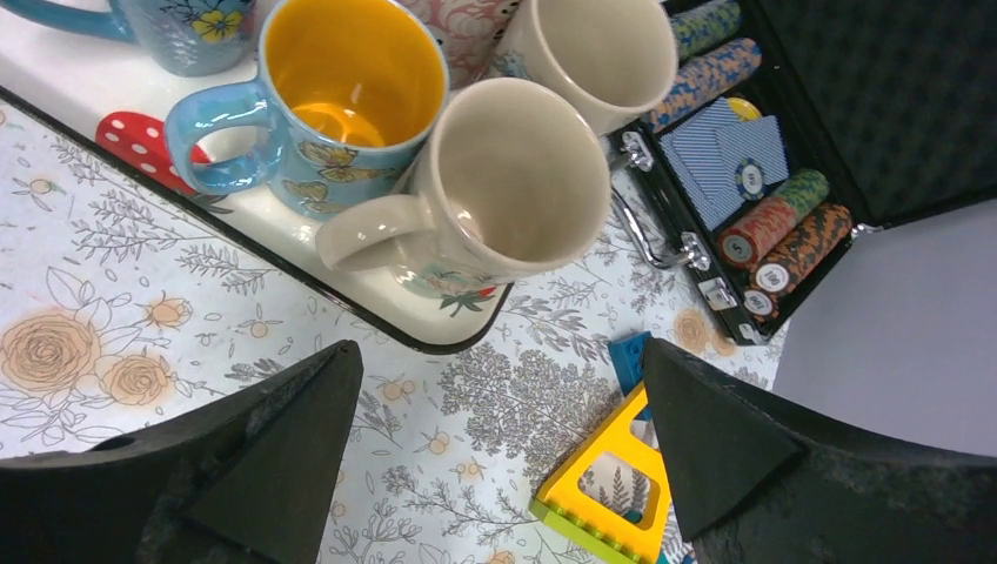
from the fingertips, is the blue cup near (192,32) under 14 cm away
No.
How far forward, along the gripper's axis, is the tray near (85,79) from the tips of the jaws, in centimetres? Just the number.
18.7
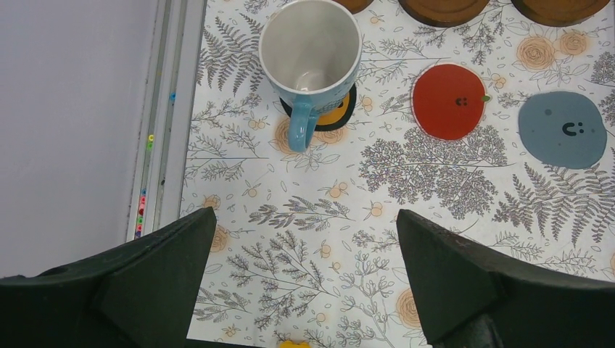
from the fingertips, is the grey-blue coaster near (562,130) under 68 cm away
Yes.
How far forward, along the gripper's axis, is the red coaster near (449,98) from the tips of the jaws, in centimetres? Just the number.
20.2
